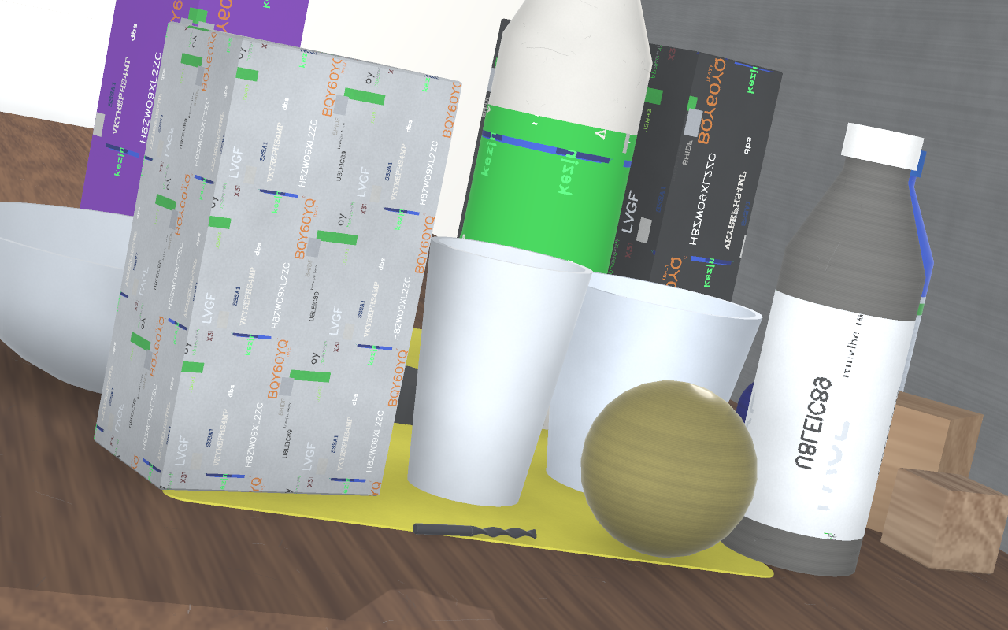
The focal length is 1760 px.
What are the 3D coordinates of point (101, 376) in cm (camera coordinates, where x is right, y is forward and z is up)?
(-16.4, 72.0, -2.5)

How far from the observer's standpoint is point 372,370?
65.5 centimetres

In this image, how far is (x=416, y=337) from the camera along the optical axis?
3.515ft

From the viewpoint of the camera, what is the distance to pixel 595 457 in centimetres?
65.0

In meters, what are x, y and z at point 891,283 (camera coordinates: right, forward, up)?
(0.148, 0.675, 0.012)

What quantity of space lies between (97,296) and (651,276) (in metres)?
0.320

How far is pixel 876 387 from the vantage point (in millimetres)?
682

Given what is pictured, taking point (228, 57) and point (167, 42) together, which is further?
point (167, 42)

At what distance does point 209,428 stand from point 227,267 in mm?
58

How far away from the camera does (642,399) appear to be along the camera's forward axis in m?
0.651

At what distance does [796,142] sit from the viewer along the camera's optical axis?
1715mm

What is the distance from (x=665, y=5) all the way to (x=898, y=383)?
1432 mm

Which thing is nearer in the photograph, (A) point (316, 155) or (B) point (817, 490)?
(A) point (316, 155)

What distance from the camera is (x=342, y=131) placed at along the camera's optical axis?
0.625 metres

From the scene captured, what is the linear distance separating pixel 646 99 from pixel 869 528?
0.256m

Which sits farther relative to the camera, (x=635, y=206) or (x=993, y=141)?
(x=993, y=141)

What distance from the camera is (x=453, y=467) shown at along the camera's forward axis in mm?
685
